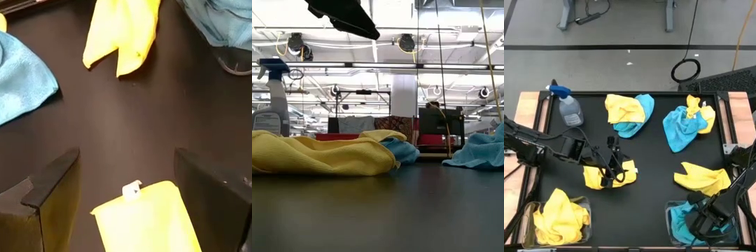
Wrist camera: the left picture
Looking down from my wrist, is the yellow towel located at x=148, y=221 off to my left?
no
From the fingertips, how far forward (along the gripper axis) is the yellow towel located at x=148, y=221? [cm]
Roughly 11.2cm ahead of the tips.
